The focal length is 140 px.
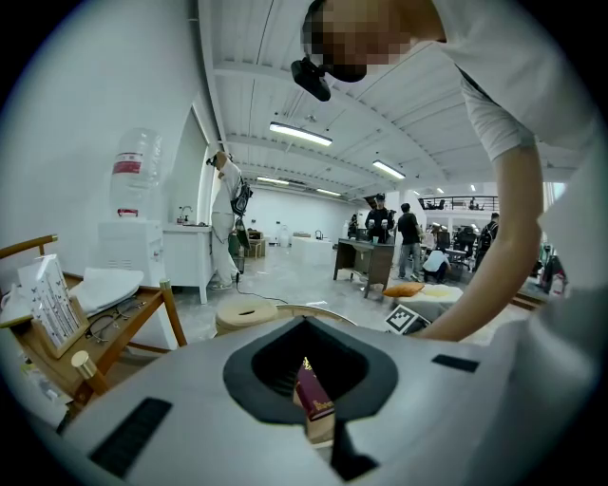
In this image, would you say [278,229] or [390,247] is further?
[278,229]

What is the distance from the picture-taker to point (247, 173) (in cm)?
512.4

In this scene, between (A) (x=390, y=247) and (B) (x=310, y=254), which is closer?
(A) (x=390, y=247)

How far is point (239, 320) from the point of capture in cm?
40.6

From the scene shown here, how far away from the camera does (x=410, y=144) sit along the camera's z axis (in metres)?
2.398

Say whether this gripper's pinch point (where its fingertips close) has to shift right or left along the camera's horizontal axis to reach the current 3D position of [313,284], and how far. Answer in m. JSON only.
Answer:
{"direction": "right", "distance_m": 0.179}

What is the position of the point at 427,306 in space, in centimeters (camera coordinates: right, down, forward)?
(131.0, 64.6, 115.4)

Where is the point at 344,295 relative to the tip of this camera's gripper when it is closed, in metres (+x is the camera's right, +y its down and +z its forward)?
(0.597, 0.693, 1.872)

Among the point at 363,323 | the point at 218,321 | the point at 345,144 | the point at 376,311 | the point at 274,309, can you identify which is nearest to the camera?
the point at 218,321

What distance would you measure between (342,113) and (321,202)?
11.827ft

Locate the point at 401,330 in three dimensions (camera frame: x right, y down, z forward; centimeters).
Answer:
(20.9, 18.4, 24.3)

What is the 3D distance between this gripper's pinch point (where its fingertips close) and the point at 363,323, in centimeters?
155.7

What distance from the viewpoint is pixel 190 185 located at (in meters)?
2.292

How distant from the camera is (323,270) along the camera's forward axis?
3.291 meters

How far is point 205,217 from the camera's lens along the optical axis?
10.094 feet

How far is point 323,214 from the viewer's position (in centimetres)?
565.9

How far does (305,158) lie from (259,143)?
153.4 centimetres

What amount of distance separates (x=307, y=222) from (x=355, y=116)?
396.8cm

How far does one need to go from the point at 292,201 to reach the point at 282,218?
0.772 metres

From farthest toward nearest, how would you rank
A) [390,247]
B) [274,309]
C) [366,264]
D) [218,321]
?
[366,264], [390,247], [274,309], [218,321]

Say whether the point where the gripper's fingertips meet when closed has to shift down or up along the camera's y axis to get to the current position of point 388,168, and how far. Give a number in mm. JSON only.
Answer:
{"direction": "up", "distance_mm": 2129}

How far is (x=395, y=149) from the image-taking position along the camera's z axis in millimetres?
2856

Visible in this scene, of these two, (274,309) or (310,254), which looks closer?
(274,309)

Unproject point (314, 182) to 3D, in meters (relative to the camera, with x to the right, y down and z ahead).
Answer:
(0.478, -2.451, 5.395)

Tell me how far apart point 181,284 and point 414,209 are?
24.049ft

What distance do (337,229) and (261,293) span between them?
4.586m

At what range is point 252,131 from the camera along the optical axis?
2882 mm
